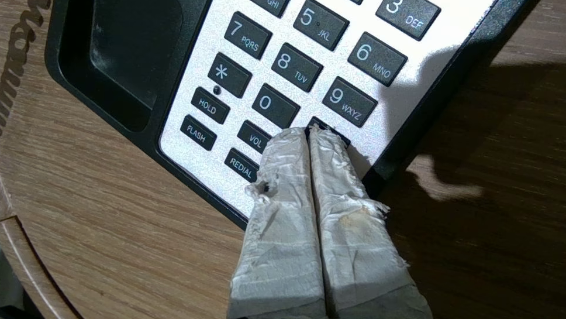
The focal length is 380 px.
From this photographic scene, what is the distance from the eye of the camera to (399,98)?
0.108m

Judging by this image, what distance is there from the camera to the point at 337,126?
0.117m

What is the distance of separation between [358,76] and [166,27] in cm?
7.5

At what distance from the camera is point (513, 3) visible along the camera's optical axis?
92mm

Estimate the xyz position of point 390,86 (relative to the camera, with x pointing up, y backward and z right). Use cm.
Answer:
(2.1, -10.9, 3.1)

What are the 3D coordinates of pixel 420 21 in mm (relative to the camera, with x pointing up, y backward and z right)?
(36, -100, 36)

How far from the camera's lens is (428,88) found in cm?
10.4

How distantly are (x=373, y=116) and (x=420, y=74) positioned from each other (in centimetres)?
1.7

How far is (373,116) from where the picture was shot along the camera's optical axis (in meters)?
0.112

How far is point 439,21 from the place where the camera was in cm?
9.8

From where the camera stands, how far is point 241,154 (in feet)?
0.425

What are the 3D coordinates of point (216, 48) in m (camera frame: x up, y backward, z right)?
(0.036, -0.123, -0.022)

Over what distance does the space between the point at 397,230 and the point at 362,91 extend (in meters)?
0.061

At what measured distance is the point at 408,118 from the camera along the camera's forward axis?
0.109 metres

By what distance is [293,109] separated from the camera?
120 mm
